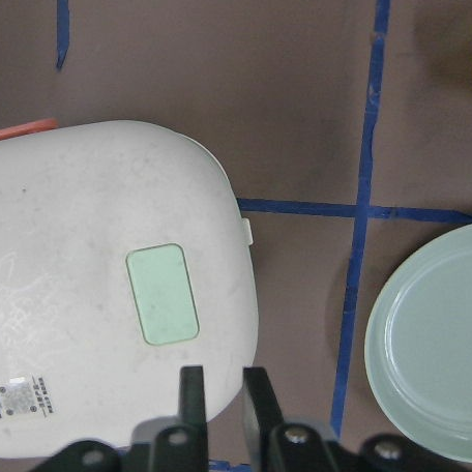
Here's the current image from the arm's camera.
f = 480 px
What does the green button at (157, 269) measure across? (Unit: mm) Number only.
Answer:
26
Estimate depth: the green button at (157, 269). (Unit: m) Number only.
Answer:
0.21
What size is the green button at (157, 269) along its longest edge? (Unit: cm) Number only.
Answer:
4
